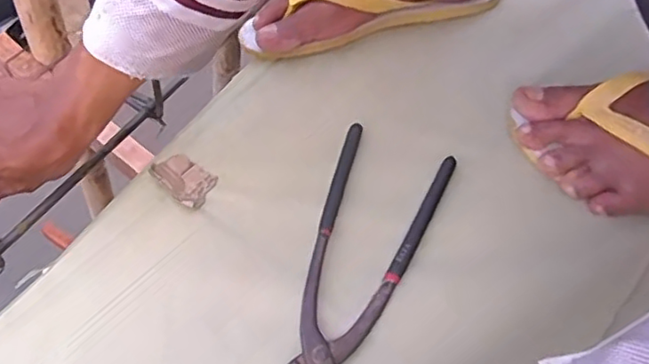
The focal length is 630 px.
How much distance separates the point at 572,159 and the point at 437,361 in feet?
0.60

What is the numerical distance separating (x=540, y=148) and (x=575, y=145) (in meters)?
0.02

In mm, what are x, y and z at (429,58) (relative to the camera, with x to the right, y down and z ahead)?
(92, -110, 572)

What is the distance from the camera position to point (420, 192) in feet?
1.59

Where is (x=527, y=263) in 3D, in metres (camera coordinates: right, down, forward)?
(0.139, 0.056, 0.464)

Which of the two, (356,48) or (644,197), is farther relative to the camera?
(356,48)

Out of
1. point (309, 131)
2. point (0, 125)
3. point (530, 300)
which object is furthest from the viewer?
point (309, 131)

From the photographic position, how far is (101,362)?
39.6 cm

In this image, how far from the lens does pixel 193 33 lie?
389 millimetres

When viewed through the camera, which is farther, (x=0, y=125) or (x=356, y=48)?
(x=356, y=48)

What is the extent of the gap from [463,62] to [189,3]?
0.916 feet

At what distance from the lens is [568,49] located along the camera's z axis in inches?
22.05

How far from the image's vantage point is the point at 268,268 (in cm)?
44.9

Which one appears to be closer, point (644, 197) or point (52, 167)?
point (52, 167)

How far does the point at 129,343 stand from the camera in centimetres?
40.5

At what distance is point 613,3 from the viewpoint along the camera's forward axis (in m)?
0.57

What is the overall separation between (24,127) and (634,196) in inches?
16.82

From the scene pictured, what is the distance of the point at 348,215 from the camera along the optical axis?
468 mm

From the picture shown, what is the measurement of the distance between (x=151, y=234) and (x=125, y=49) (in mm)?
142

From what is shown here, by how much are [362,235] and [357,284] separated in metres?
0.04

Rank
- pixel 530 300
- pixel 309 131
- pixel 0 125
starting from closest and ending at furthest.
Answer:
pixel 0 125 → pixel 530 300 → pixel 309 131

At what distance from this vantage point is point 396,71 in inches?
22.05

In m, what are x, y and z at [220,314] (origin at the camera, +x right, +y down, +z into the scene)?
(-0.071, 0.091, 0.425)
